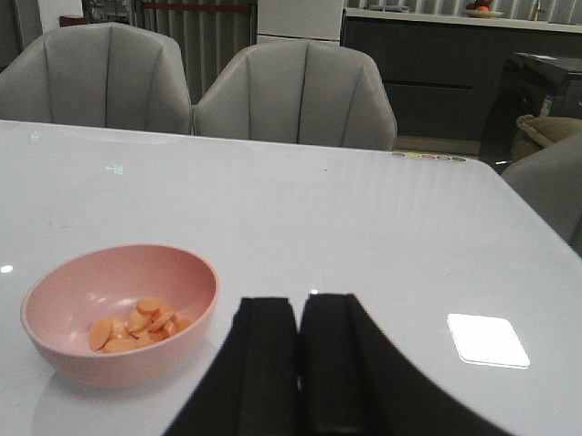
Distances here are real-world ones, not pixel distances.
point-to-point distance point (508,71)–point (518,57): 0.069 meters.
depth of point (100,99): 1.155 meters.
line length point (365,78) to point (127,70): 0.590 meters.
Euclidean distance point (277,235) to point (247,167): 0.233 meters.
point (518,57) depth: 1.968 meters.
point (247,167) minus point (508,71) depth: -1.262 meters.
